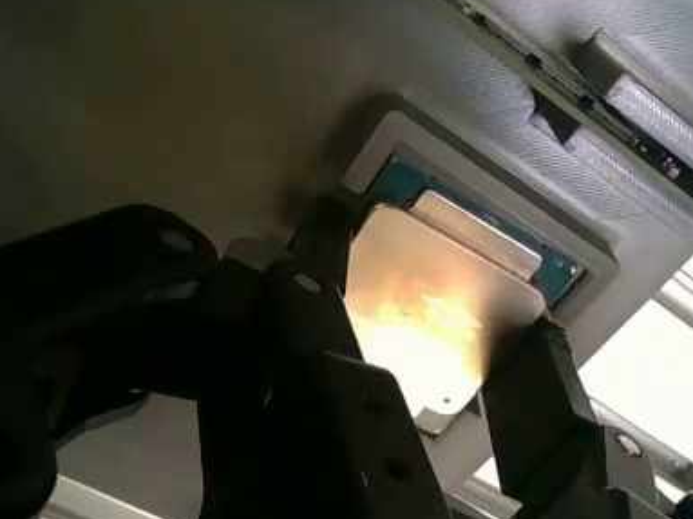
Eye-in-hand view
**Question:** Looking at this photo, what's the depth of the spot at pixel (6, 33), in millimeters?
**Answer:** approx. 142 mm

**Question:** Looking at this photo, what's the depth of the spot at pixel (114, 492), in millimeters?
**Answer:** approx. 197 mm

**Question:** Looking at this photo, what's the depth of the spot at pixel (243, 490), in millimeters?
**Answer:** approx. 89 mm

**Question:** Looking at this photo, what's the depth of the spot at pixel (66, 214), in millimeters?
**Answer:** approx. 158 mm

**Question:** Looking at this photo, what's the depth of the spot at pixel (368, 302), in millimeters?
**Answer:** approx. 142 mm

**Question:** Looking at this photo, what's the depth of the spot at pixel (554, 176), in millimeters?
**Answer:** approx. 146 mm

